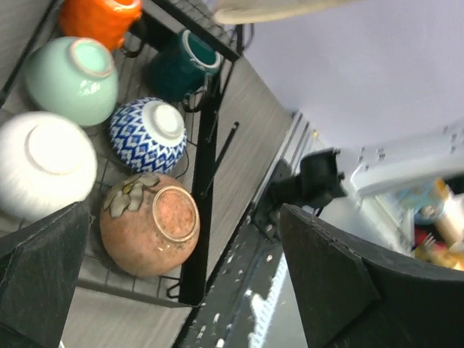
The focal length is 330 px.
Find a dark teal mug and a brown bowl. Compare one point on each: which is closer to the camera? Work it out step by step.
Dark teal mug: at (181, 70), depth ≈ 47.9 cm
Brown bowl: at (150, 219), depth ≈ 35.3 cm
Comparison: 35.3 < 47.9
Closer to the camera: brown bowl
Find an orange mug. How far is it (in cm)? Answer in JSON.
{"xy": [99, 9], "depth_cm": 39.8}
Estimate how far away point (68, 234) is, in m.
0.121
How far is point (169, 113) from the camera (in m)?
0.439
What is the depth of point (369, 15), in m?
0.654
